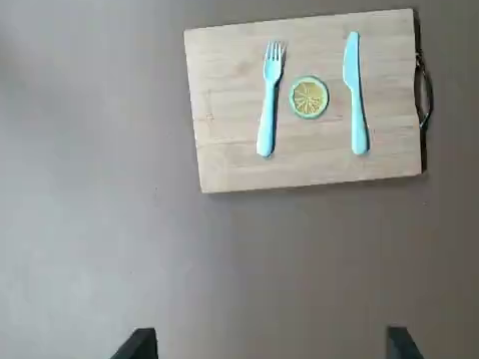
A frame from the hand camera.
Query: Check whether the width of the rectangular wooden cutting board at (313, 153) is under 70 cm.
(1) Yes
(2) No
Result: (1)
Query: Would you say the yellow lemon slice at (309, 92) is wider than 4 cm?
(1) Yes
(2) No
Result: (1)
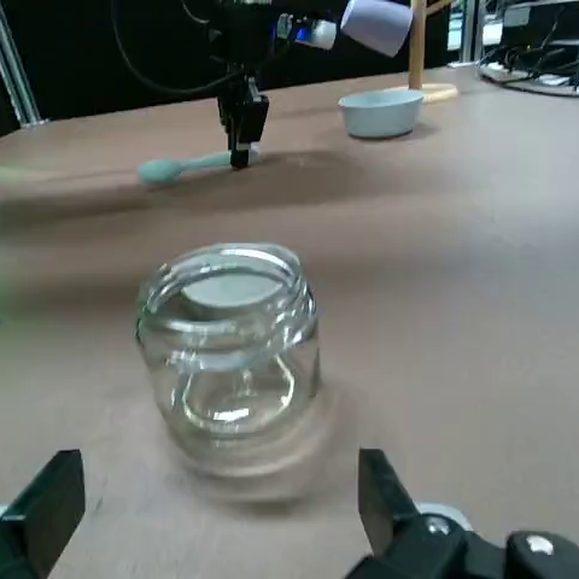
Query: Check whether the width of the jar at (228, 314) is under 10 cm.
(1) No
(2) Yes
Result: (2)
